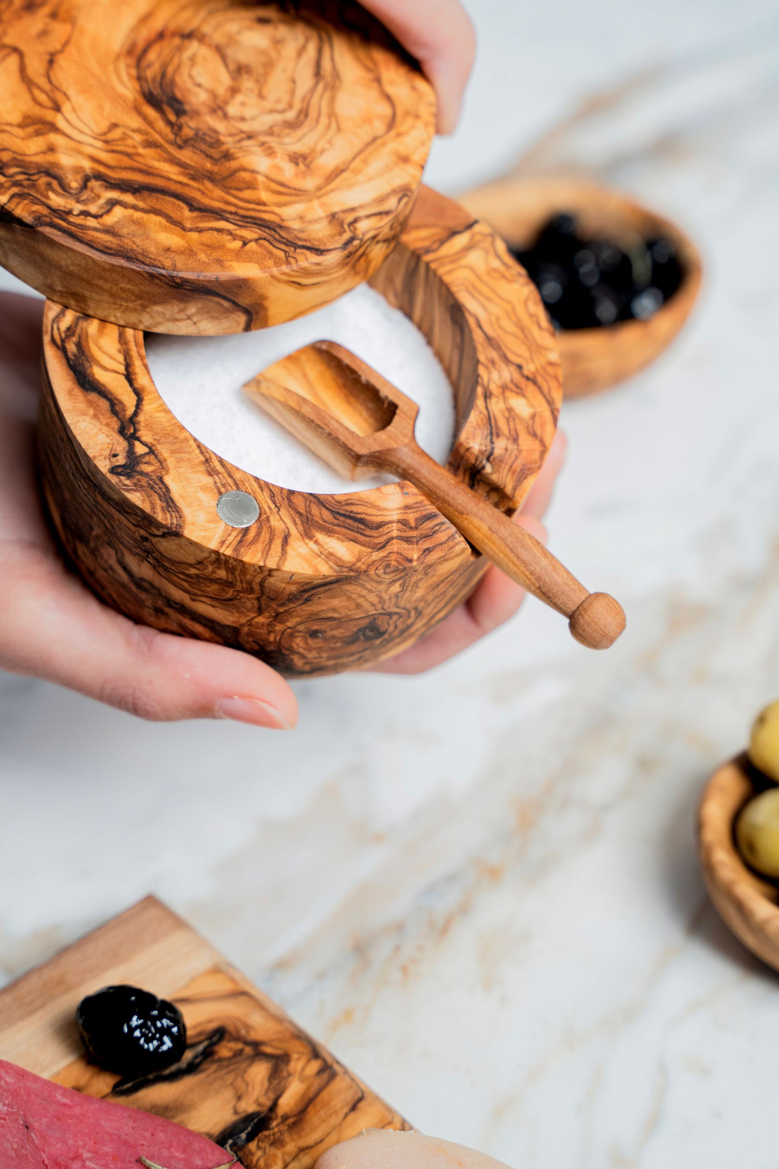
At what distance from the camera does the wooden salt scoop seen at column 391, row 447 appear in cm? 30.2
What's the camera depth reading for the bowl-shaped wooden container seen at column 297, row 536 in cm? 28.4
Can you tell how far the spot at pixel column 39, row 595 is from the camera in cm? 32.1
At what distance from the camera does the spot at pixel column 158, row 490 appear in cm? 28.1
